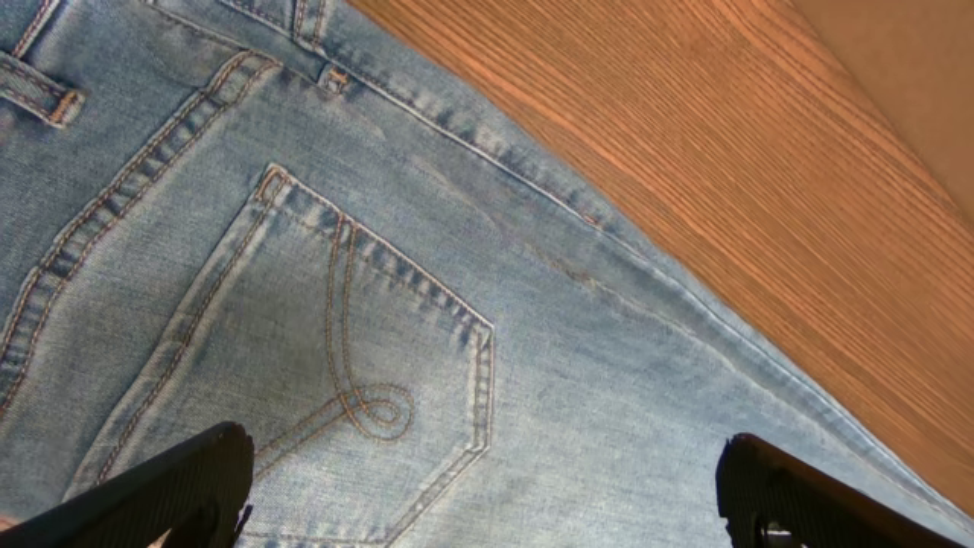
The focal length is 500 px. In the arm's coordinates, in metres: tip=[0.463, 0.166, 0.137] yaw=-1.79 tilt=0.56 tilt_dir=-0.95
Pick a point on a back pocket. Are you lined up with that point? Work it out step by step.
Back pocket: pixel (326, 349)
Where the gripper would land: (367, 333)
Offset right in the image ≈ -0.018 m
Offset up in the image ≈ -0.006 m
Image right, in the arm's axes = (cos(yaw), sin(yaw)) = (cos(-1.79), sin(-1.79)) = (-0.217, -0.976)
Image up, in the arm's axes = (-sin(yaw), cos(yaw)) = (0.976, -0.217)
Move = offset right * image right + offset up * image up = -0.018 * (-0.217, -0.976) + (-0.006) * (0.976, -0.217) = (-0.002, 0.019) m
New position = tip + move = (0.463, 0.166) + (-0.002, 0.019) = (0.461, 0.185) m
Distance to move = sqrt((-0.002)^2 + 0.019^2) = 0.019 m
Lined up (within 0.02 m)? 0.019 < 0.02, so yes
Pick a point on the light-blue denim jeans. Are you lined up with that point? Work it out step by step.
Light-blue denim jeans: pixel (312, 264)
Where the gripper would land: (367, 333)
Offset right in the image ≈ -0.024 m
Offset up in the image ≈ 0.033 m
Image right, in the arm's axes = (cos(yaw), sin(yaw)) = (cos(-1.79), sin(-1.79)) = (-0.217, -0.976)
Image up, in the arm's axes = (-sin(yaw), cos(yaw)) = (0.976, -0.217)
Move = offset right * image right + offset up * image up = -0.024 * (-0.217, -0.976) + 0.033 * (0.976, -0.217) = (0.037, 0.016) m
New position = tip + move = (0.463, 0.166) + (0.037, 0.016) = (0.500, 0.182) m
Distance to move = sqrt(0.037^2 + 0.016^2) = 0.040 m
Lined up (within 0.02 m)? 0.040 >= 0.02, so no
